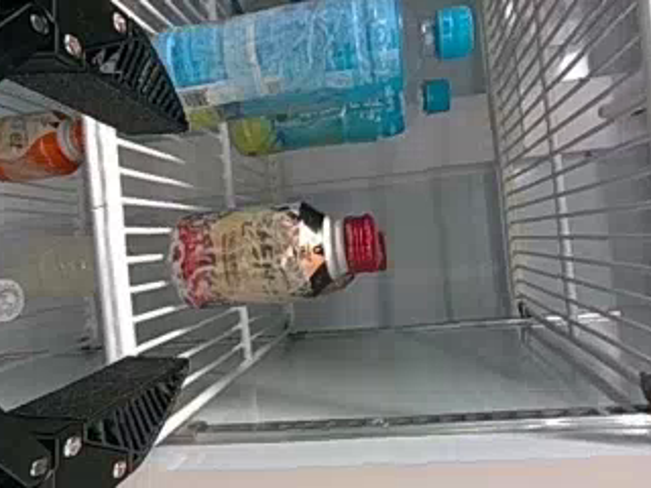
Input: If I drag the bottle seen at (263, 255) straight away from the red cap seen at (363, 236), which way does it move in the image, right or left?
Output: Left.
Input: If the image were flipped left-to-right, on which side of the bottle seen at (263, 255) would the red cap seen at (363, 236) be, left or right?
Output: Left.
Input: If the ratio of the length of the red cap seen at (363, 236) to the length of the bottle seen at (263, 255) were reported as less than 1, would that be an error?
Output: No.
